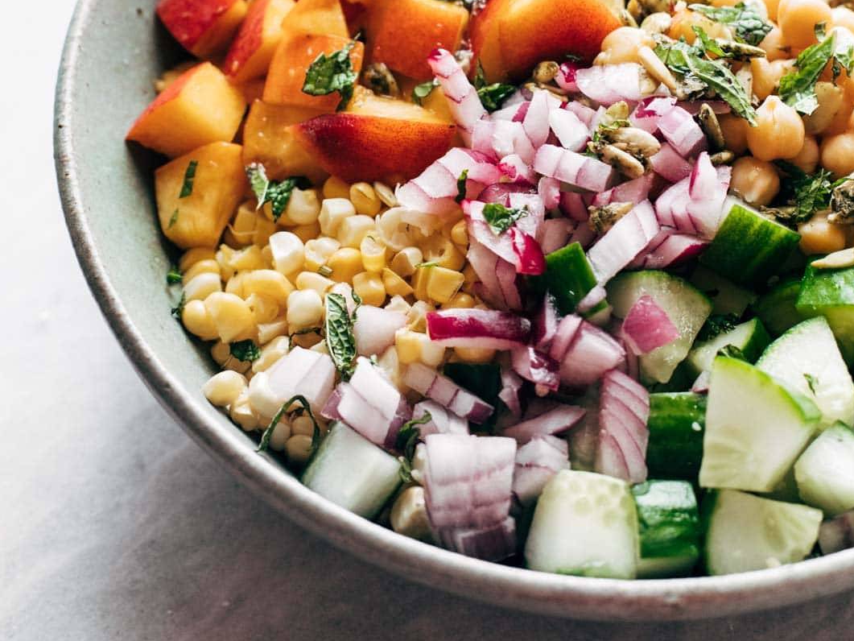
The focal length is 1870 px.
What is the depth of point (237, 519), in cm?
41.9
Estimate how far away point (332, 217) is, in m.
0.422
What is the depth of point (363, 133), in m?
0.422
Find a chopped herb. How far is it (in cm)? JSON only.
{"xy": [707, 76], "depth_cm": 41.7}
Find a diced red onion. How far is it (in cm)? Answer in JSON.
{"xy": [622, 429], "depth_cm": 38.3}
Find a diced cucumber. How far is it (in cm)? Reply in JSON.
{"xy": [752, 428], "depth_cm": 36.6}
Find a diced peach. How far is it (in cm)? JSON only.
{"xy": [377, 139], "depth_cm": 42.3}
